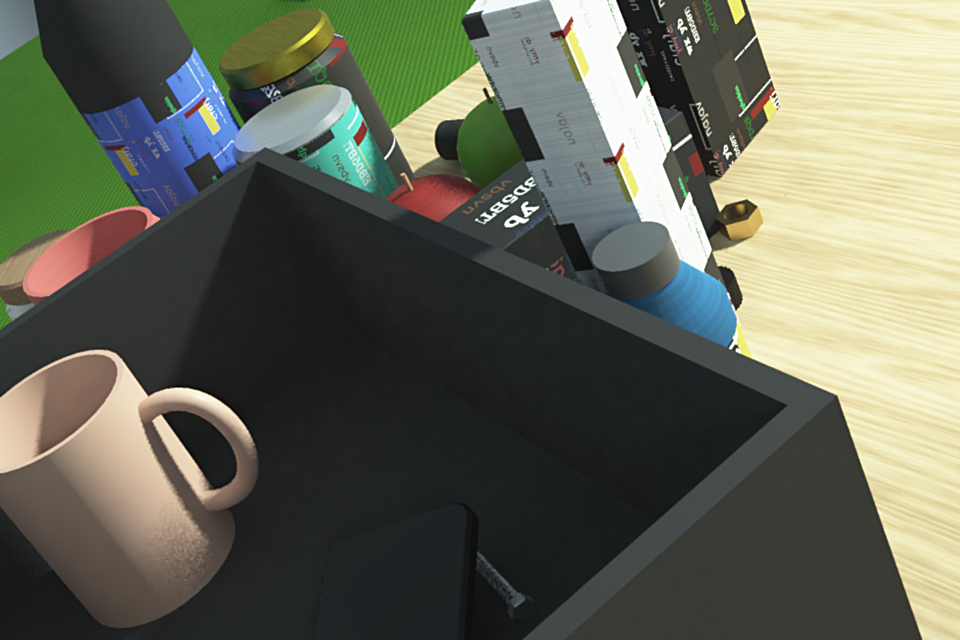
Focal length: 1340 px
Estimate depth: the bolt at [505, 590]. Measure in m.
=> The picture puts the bolt at [505, 590] at a depth of 0.528 m.
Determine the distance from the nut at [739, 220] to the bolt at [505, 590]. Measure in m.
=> Taking depth into account, the nut at [739, 220] and the bolt at [505, 590] are 0.239 m apart.
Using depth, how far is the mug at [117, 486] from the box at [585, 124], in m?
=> Between the mug at [117, 486] and the box at [585, 124], the distance is 0.257 m.
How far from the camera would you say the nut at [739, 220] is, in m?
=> Measured from the camera, the nut at [739, 220] is 0.666 m away.
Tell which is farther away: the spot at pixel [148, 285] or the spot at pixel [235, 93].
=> For the spot at pixel [148, 285] versus the spot at pixel [235, 93], the deeper object is the spot at pixel [235, 93].
